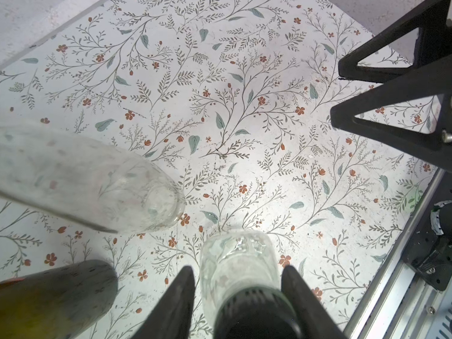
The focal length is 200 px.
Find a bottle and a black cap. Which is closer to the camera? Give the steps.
Bottle: at (42, 307), depth ≈ 17.7 cm
Black cap: at (275, 326), depth ≈ 6.2 cm
Comparison: 6.2 < 17.7
Closer: black cap
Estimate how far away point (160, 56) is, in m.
0.389
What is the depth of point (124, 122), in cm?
35.0
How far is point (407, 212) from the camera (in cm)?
34.2
